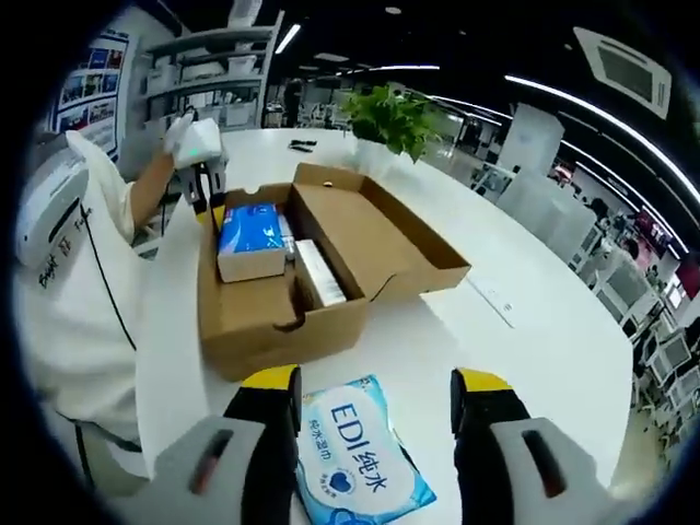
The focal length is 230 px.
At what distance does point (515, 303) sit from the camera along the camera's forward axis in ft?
1.334

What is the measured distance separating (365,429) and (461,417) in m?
0.099

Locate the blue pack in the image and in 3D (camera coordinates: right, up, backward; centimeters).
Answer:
[249,241], at (-16.5, 3.6, -29.0)

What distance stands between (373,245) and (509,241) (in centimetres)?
57.2

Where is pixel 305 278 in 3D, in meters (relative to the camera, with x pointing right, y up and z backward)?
(-0.077, -0.014, -0.276)

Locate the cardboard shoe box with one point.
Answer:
(328, 317)

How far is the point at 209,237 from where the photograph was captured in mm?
268

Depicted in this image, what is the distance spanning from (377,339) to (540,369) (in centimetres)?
29.6

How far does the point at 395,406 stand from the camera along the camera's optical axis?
221 millimetres

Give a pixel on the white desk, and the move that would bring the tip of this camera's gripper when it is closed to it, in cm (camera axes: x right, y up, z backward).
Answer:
[514, 273], offset (35.8, 3.8, -36.9)

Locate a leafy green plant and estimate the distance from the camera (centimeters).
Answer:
[394,115], 63.5 centimeters

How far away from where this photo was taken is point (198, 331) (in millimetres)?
226

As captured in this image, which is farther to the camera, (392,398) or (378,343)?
(378,343)

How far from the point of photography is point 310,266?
0.873ft

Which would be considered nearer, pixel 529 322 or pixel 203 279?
pixel 203 279

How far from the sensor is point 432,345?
0.297 metres

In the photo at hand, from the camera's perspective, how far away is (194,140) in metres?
0.207

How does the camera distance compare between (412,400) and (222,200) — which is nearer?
(412,400)

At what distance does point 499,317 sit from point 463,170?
497.1 cm

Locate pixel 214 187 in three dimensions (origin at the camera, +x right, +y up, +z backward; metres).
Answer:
(-0.245, 0.127, -0.292)

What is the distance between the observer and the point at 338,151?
1.038 m
